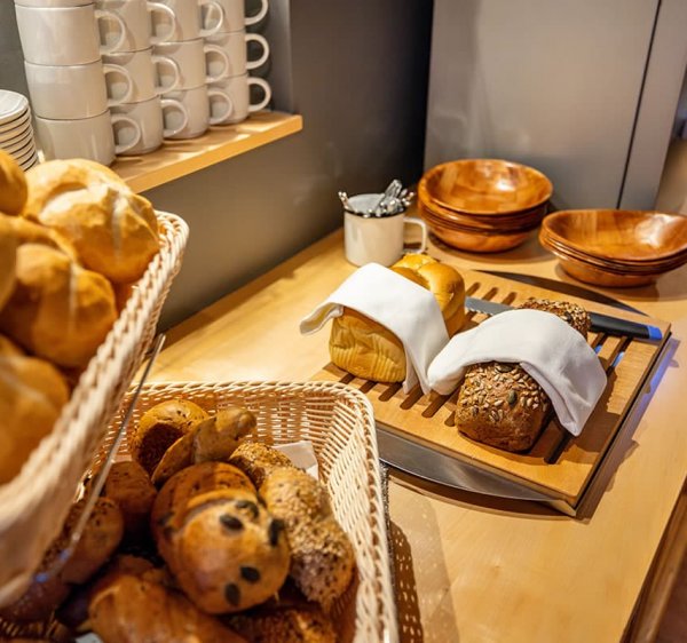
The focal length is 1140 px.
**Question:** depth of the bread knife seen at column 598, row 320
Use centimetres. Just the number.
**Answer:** 130.8

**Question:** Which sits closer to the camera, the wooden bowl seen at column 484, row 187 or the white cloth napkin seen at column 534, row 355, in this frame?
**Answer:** white cloth napkin

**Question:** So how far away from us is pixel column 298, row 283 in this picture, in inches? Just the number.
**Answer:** 57.3

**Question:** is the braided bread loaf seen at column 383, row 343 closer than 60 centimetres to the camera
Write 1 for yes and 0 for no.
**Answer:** 0

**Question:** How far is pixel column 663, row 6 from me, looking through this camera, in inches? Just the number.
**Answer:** 55.8

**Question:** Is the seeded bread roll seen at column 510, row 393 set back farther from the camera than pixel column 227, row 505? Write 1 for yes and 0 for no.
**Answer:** 1

